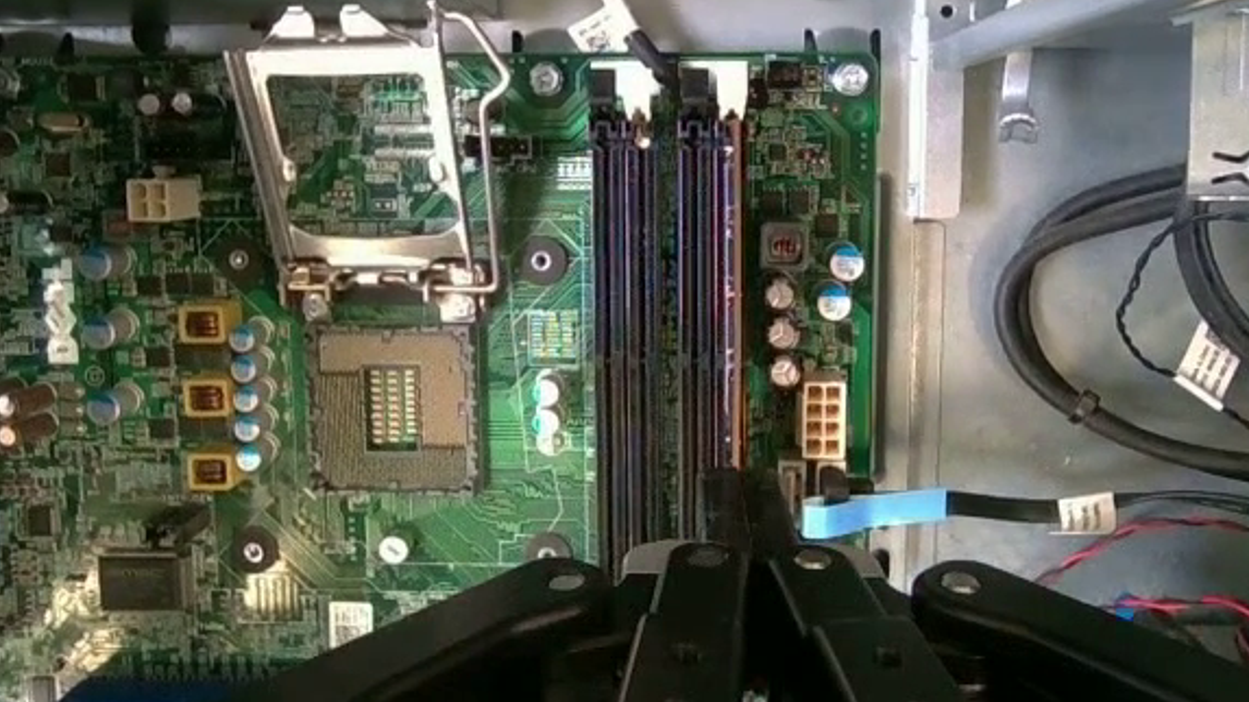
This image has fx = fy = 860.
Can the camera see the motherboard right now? Yes
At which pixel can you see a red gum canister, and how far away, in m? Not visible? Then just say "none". none
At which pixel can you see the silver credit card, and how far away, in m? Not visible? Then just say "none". none
